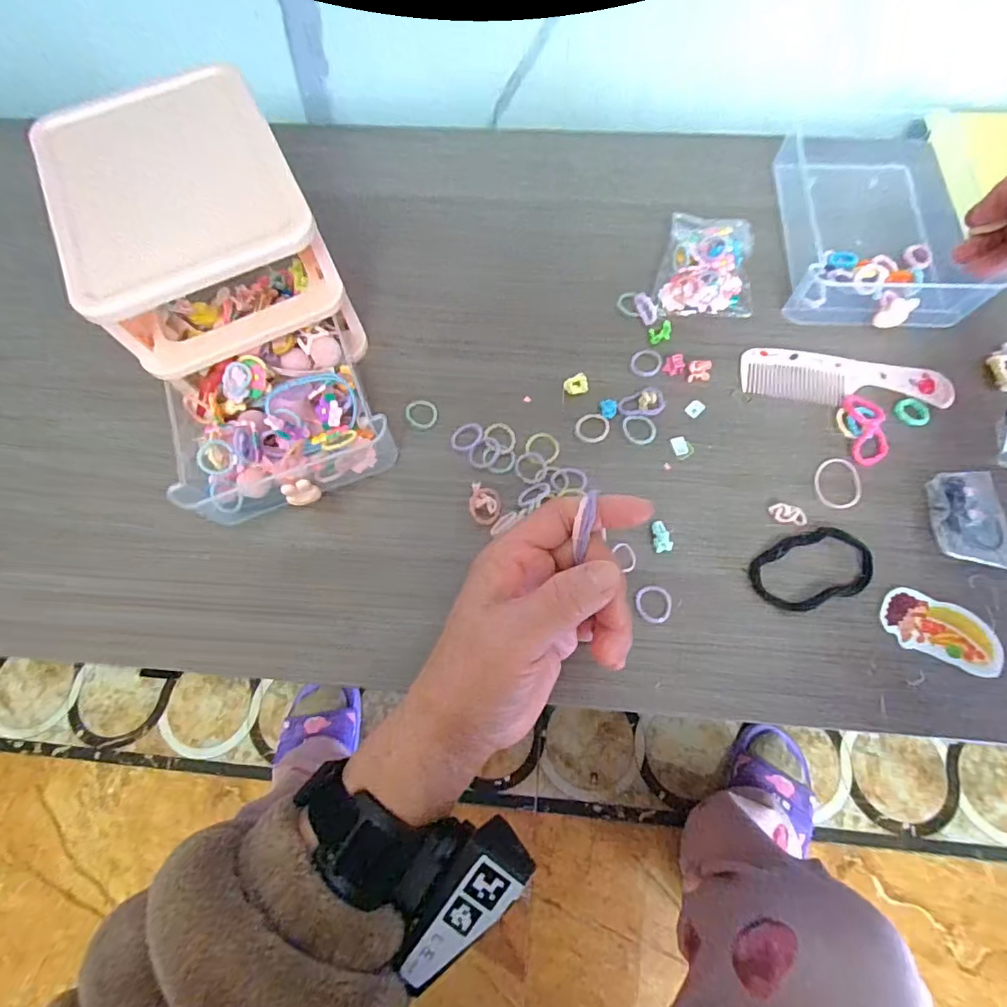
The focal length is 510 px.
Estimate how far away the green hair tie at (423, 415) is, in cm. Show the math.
Edges: (404, 415), (439, 415)
True size ≈ 2.3 cm
Size in pixels = 439 − 404 = 35 px
Distance from the camera = focal length × true size / size in pixels = 510 × 2.3 / 35 = 33.5 cm
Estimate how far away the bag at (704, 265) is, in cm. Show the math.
Edges: (685, 213), (685, 317)
True size ≈ 7.5 cm
Size in pixels = 317 − 213 = 104 px
Distance from the camera = focal length × true size / size in pixels = 510 × 7.5 / 104 = 36.8 cm
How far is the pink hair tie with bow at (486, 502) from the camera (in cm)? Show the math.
Edges: (481, 483), (481, 526)
True size ≈ 2.7 cm
Size in pixels = 526 − 483 = 43 px
Distance from the camera = focal length × true size / size in pixels = 510 × 2.7 / 43 = 32.0 cm
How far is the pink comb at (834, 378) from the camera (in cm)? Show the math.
Edges: (738, 368), (954, 399)
True size ≈ 14.7 cm
Size in pixels = √((954 − 738)² + (399 − 368)²) = 218 px
Distance from the camera = focal length × true size / size in pixels = 510 × 14.7 / 218 = 34.4 cm
